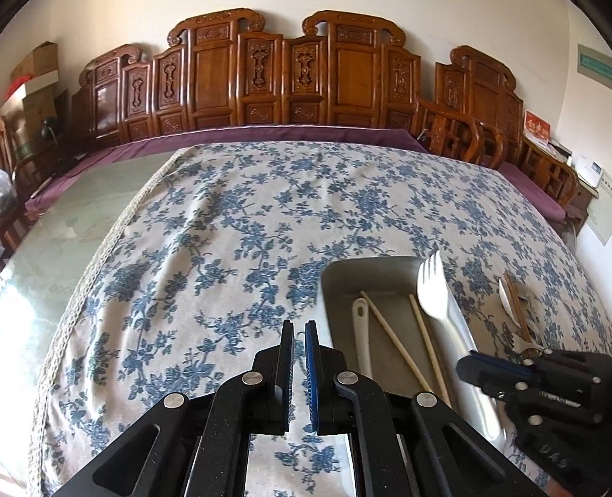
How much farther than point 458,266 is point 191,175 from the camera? 16cm.
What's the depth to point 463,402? 17cm.
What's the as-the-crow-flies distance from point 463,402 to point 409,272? 14cm.
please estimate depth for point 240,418 6cm.
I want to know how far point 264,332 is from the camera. 23cm.
